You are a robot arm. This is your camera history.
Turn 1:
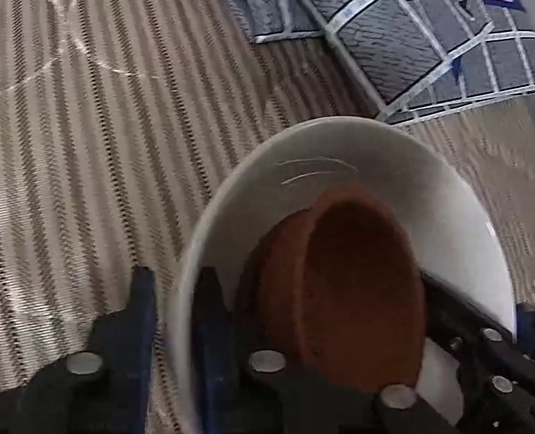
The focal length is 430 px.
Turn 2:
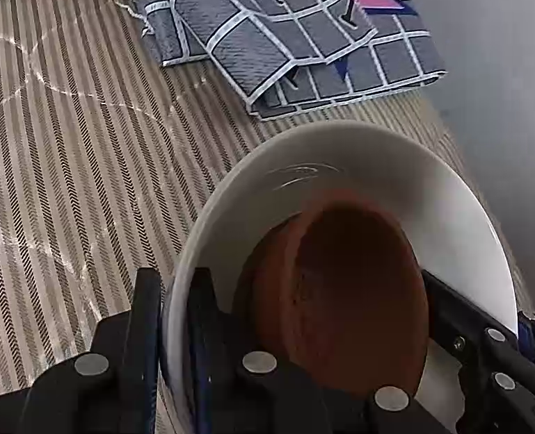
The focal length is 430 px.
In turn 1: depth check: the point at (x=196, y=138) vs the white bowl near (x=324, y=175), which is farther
the point at (x=196, y=138)
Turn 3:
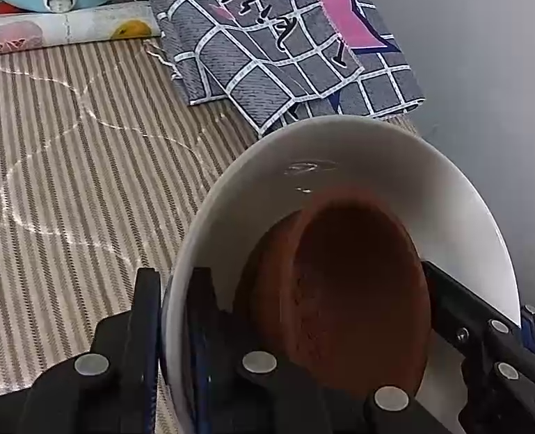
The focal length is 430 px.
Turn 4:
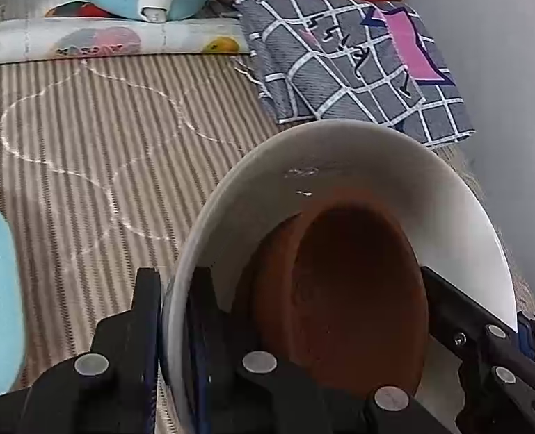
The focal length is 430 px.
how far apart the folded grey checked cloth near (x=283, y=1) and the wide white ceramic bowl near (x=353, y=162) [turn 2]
approx. 8.5 inches
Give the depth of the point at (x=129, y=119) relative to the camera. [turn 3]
approx. 12.6 inches
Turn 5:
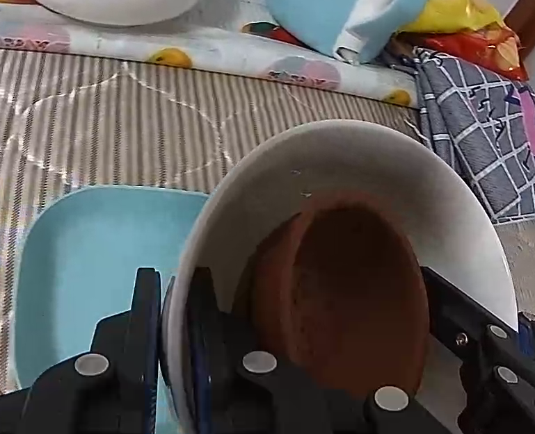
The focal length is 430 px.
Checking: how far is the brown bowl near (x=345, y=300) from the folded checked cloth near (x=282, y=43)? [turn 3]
approx. 12.0 inches
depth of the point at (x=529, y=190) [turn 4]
approx. 21.1 inches
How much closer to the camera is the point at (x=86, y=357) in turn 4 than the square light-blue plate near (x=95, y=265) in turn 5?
5.8 inches
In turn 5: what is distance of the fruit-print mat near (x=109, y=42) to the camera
approx. 11.7 inches
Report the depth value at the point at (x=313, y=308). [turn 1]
approx. 5.6 inches
